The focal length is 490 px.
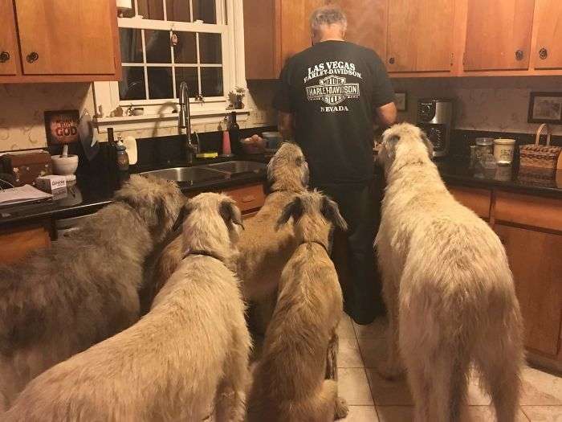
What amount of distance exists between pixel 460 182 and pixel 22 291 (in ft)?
7.52

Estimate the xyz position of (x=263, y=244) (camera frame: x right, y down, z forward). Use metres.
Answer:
(-0.08, 0.16, 2.41)

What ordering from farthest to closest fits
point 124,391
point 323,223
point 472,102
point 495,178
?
point 472,102 → point 495,178 → point 323,223 → point 124,391

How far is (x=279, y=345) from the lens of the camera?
179cm

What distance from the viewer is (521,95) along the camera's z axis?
329 cm

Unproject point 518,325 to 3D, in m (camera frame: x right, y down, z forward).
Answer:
(0.88, 0.42, 1.82)

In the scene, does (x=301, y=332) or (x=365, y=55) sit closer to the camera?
(x=301, y=332)

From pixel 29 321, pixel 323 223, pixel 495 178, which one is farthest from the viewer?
pixel 495 178

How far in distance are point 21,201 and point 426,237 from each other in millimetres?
1827

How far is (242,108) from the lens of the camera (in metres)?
3.91

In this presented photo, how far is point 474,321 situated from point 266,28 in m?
2.70

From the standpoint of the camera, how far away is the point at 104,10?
8.67 ft

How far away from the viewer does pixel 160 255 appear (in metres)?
2.18

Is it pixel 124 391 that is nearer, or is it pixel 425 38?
pixel 124 391

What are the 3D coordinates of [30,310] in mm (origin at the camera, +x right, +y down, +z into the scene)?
(-849, 338, 1674)

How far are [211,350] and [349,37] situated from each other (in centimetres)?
278

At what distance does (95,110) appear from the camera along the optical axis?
10.4 ft

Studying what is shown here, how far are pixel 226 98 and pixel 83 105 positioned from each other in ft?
3.88

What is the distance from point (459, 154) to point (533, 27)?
103 centimetres

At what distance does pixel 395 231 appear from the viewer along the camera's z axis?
218cm

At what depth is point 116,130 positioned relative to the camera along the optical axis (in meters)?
3.25

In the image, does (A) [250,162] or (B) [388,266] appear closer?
(B) [388,266]

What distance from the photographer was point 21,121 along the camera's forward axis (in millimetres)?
2840
